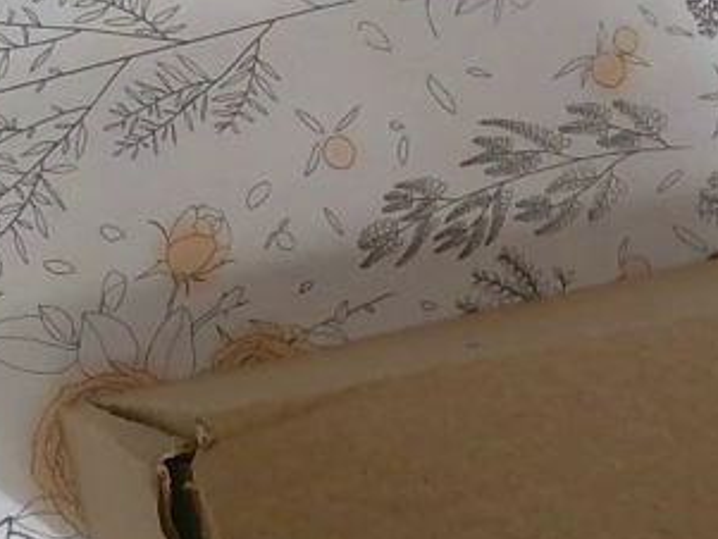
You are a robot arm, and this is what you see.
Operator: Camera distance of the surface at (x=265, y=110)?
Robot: Approx. 245 mm.
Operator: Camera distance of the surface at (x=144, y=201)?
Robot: Approx. 232 mm.
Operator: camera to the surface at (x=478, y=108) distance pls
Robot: Approx. 269 mm.
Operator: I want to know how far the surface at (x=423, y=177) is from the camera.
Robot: Approx. 262 mm.
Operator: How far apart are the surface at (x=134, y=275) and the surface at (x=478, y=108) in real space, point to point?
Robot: Approx. 108 mm.
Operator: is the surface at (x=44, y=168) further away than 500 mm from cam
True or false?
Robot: False.
